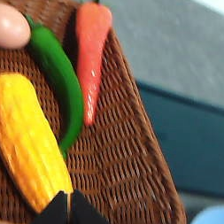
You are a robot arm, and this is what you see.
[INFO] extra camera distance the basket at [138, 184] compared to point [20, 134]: 6.9 cm
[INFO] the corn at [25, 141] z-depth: 30.4 cm
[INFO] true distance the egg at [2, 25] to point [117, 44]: 13.7 cm
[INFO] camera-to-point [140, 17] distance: 70.7 cm
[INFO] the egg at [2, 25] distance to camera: 39.1 cm
